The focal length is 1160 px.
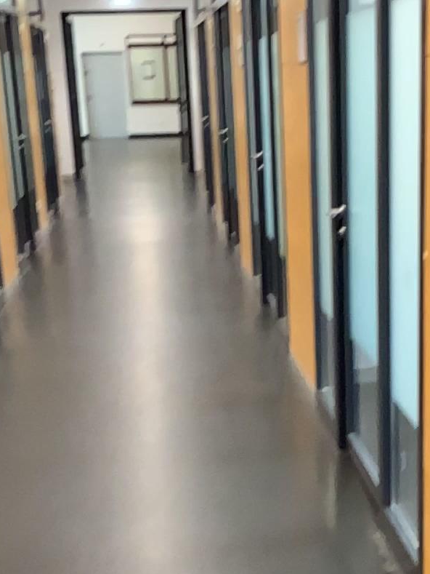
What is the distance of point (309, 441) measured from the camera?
482 cm

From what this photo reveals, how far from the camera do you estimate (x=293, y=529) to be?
3978 millimetres

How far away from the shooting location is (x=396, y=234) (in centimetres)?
367

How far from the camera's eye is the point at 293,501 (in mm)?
4219
